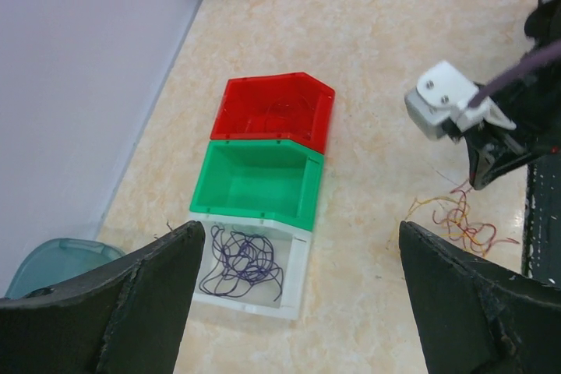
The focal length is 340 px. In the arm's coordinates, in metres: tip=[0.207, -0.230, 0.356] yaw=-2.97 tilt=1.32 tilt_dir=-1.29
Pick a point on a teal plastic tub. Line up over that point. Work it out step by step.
Teal plastic tub: pixel (261, 174)
Where the gripper would land: (396, 304)
Gap right in the image: about -0.200 m
Gap up in the image: about 0.215 m
Image right, in the arm's axes = (cos(yaw), sin(yaw)) = (cos(-2.97), sin(-2.97)) = (-0.985, -0.171)
Image up, in the arm's axes = (-sin(yaw), cos(yaw)) = (0.171, -0.985)
Move = gap right * image right + gap up * image up = -0.200 * (-0.985, -0.171) + 0.215 * (0.171, -0.985) = (0.234, -0.178) m
New position = tip + move = (0.207, -0.230) + (0.234, -0.178) = (0.441, -0.408) m
Length of the move = sqrt(0.234^2 + (-0.178)^2) = 0.294 m
Lined up already (within 0.02 m)? 0.294 >= 0.02, so no
